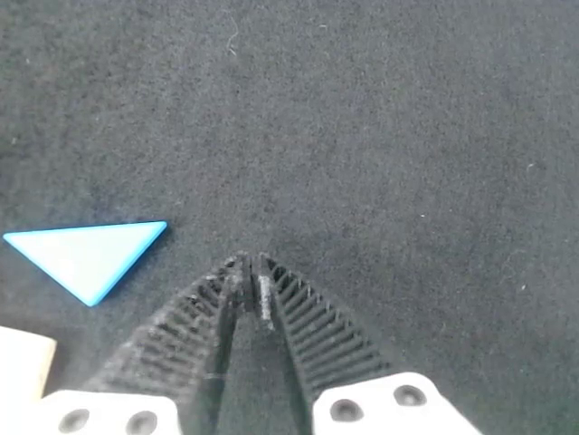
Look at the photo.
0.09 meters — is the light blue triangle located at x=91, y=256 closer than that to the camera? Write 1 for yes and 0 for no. 0
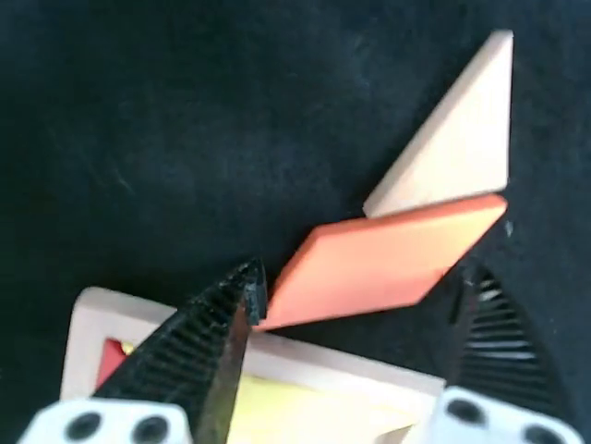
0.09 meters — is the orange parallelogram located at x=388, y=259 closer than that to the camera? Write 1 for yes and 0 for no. 0
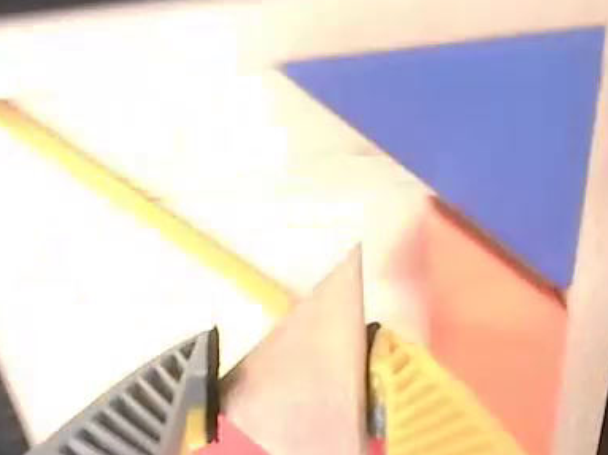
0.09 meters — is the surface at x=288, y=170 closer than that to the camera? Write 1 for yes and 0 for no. 0
